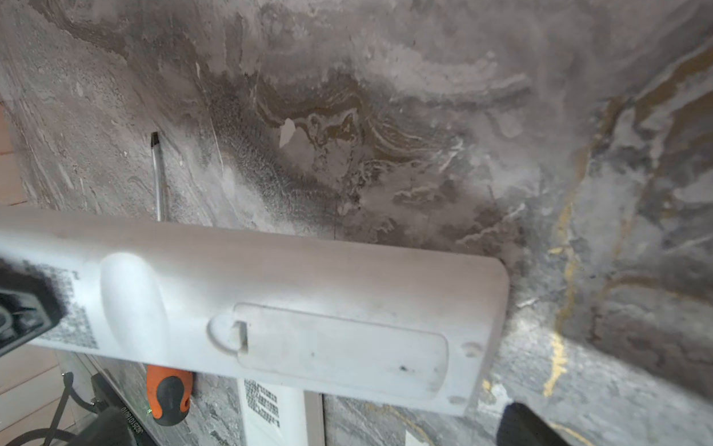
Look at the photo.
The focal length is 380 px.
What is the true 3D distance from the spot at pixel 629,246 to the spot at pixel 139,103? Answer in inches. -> 9.4
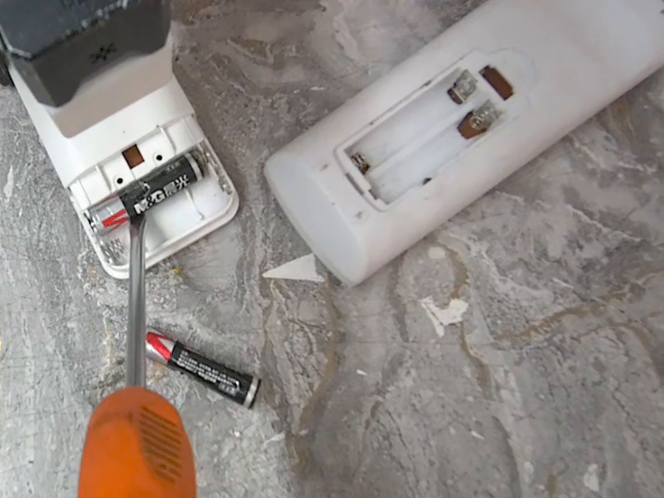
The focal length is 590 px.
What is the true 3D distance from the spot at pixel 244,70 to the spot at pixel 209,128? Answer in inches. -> 1.0
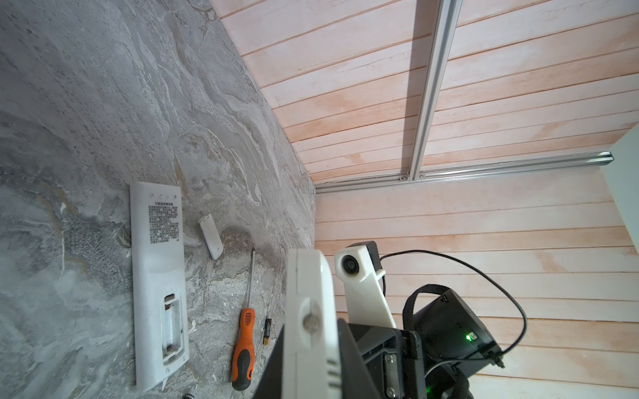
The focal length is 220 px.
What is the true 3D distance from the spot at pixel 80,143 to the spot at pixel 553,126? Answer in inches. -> 39.3
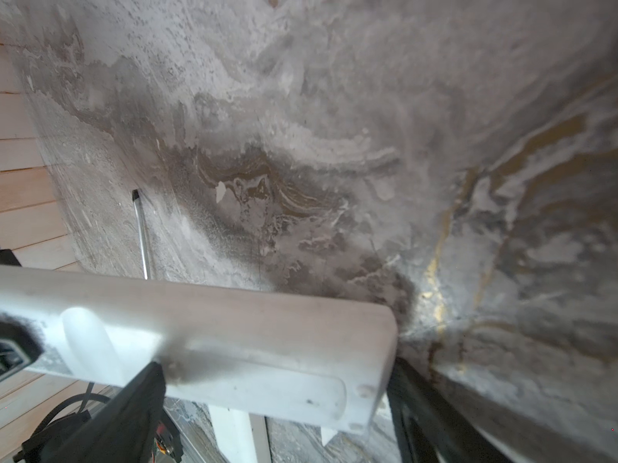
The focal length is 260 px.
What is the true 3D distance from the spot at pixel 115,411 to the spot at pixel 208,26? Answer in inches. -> 5.2
